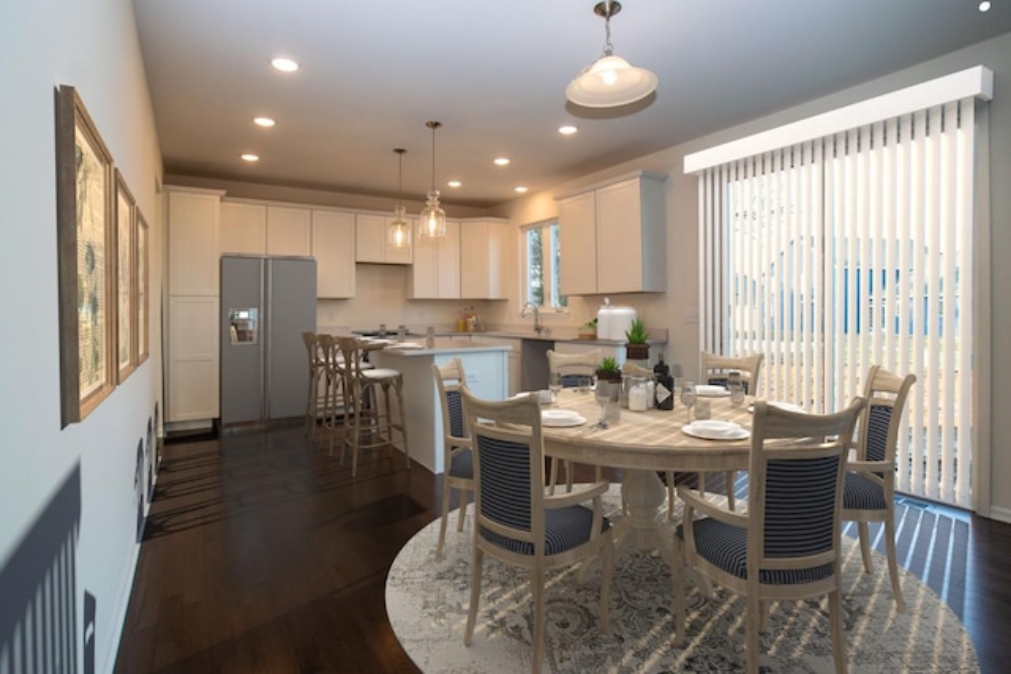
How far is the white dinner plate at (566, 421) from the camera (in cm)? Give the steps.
Edge pixels: (541, 420), (585, 422)
Actual size ≈ 17.9 cm
Size in the image = √((585 − 541)² + (422 − 420)²) = 44 px
Focal length ≈ 550 px
Depth = focal length × actual size / size in the image = 550 × 17.9 / 44 = 223.8 cm
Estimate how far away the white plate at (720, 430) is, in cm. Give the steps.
Edge pixels: (681, 428), (750, 433)
Actual size ≈ 25.8 cm
Size in the image = √((750 − 681)² + (433 − 428)²) = 69 px
Depth = focal length × actual size / size in the image = 550 × 25.8 / 69 = 205.7 cm
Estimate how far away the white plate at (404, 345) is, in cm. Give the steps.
Edge pixels: (388, 345), (424, 345)
Actual size ≈ 29.2 cm
Size in the image = 424 − 388 = 36 px
Depth = focal length × actual size / size in the image = 550 × 29.2 / 36 = 446.1 cm
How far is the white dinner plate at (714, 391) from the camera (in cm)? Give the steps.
Edge pixels: (695, 390), (729, 392)
Actual size ≈ 18.4 cm
Size in the image = √((729 − 695)² + (392 − 390)²) = 34 px
Depth = focal length × actual size / size in the image = 550 × 18.4 / 34 = 297.6 cm
